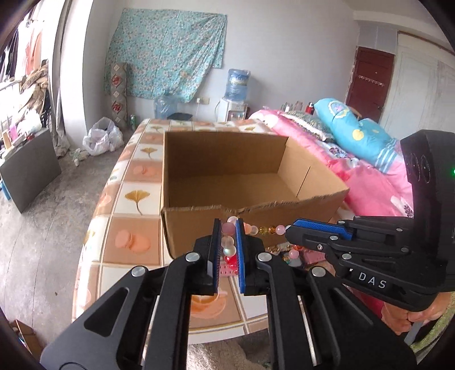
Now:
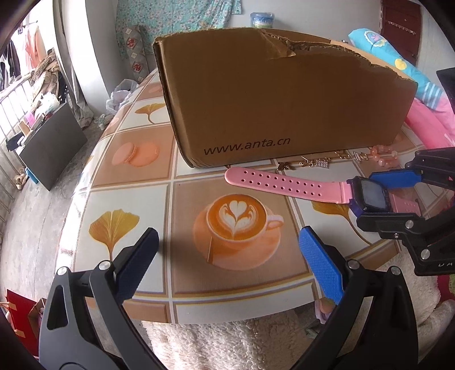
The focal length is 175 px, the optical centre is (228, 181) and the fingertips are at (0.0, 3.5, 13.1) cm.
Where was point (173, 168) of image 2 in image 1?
[161, 259]
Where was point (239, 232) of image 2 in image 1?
[203, 299]
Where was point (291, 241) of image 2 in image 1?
[232, 304]
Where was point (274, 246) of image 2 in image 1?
[222, 307]
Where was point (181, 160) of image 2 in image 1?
[166, 253]
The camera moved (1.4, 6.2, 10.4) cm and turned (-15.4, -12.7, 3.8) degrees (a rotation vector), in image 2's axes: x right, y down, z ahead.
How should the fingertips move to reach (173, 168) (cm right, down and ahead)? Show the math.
Same point in image 1: (161, 259)
Lens distortion: too large to triangulate
Depth by eye ≈ 15.2 cm
Right of the camera ≈ -5.0 cm
Down from the camera ≈ -1.2 cm
From the fingertips = (right, down, depth) − fingertips = (-5.0, -1.2, 15.2) − (0.0, 3.5, 13.1) = (-5.0, -4.7, 2.1) cm
Is that point where the fingertips would close? no
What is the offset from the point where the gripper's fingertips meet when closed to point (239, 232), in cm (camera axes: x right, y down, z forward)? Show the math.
Same point in image 1: (203, 299)
Lens distortion: too large to triangulate
Depth by eye ≈ 11.9 cm
Right of the camera = (x − centre x) × depth ÷ focal length = (239 − 228) × 11.9 ÷ 175 = 0.7 cm
Down from the camera = (y − centre y) × depth ÷ focal length = (232 − 181) × 11.9 ÷ 175 = 3.5 cm
From the fingertips = (right, down, depth) − fingertips = (0.7, 3.5, 11.9) − (0.0, 3.5, 13.1) = (0.7, 0.0, -1.2) cm
Is that point where the fingertips would close? yes
